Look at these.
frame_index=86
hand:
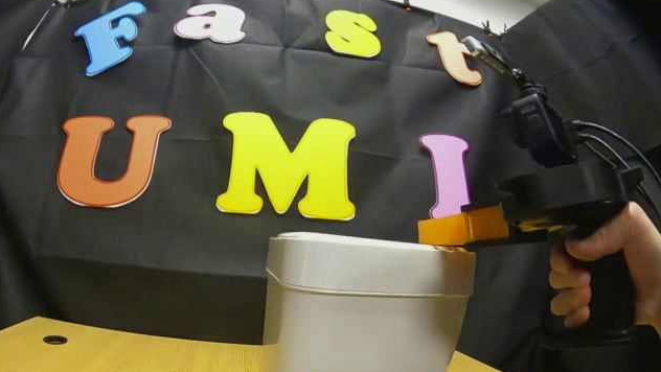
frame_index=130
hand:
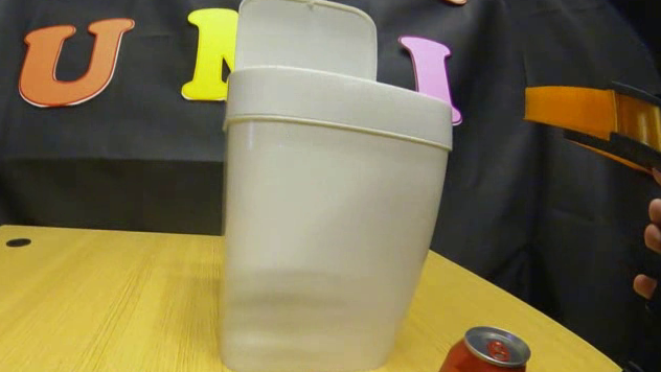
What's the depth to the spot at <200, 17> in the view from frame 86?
89.4 cm.
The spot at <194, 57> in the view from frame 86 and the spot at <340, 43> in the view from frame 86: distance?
44.8 cm.
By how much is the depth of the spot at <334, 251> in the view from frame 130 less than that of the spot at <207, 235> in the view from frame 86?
46.2 cm.
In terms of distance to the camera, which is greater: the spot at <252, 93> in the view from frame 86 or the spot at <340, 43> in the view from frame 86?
The spot at <340, 43> in the view from frame 86.
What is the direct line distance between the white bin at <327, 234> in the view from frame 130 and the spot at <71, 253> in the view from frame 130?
46.6 cm.
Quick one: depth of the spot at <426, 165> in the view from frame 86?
90.7 cm.
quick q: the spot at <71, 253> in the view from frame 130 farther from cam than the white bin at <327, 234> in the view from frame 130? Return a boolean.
True
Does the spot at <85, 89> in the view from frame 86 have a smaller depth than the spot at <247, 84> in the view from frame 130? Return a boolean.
False
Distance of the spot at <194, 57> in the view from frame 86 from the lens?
84.2 cm.
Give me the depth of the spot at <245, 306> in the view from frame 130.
23.4 cm.
